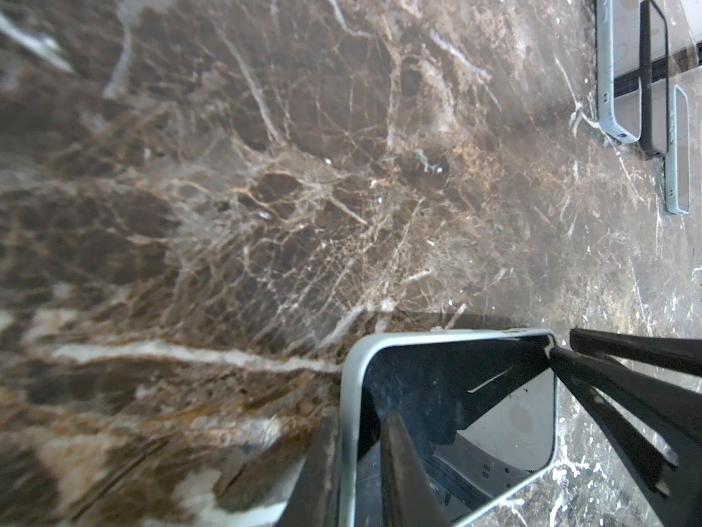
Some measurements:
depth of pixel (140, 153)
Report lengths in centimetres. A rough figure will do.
8 cm.
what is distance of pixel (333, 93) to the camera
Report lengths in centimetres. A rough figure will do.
11 cm.
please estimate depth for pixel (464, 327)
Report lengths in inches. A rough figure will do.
6 in.
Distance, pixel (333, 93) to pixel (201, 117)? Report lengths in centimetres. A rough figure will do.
5 cm.
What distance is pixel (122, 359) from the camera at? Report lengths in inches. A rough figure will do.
3 in.
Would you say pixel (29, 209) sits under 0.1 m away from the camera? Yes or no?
Yes.
